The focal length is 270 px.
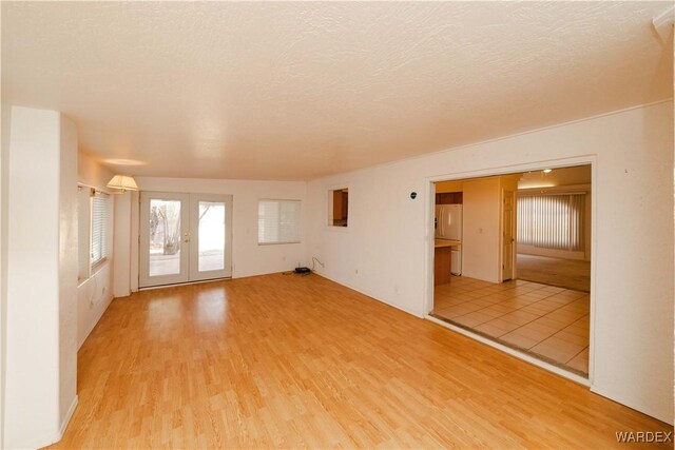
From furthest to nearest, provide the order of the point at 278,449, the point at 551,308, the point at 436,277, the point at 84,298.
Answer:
the point at 436,277 → the point at 551,308 → the point at 84,298 → the point at 278,449

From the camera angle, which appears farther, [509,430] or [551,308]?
[551,308]

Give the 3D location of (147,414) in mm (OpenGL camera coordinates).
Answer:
(-1462, -1458, -2086)

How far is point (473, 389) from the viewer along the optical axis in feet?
7.86

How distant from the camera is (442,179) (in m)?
3.75

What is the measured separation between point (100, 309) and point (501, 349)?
5561 mm

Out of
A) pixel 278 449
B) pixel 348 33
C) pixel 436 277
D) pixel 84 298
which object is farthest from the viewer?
pixel 436 277

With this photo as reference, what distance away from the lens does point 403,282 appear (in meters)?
4.41

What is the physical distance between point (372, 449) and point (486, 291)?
4.48 m

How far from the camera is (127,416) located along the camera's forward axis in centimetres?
206

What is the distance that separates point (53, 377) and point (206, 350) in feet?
4.39

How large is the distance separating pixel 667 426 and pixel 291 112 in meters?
3.61

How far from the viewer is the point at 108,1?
39.4 inches

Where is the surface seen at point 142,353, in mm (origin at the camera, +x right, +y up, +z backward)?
(-2157, -1427, -3012)

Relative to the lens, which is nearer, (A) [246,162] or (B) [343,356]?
(B) [343,356]

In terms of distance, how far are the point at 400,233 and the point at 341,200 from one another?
2645 mm

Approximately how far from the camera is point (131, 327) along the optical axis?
3.72 meters

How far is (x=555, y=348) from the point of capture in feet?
9.93

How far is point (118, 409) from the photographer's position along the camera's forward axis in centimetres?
214

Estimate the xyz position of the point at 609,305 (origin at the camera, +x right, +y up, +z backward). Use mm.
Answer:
(2285, -674, -2285)

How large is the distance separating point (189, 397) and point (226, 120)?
237cm

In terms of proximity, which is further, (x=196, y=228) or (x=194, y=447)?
(x=196, y=228)

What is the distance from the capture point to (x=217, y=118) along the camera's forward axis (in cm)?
229
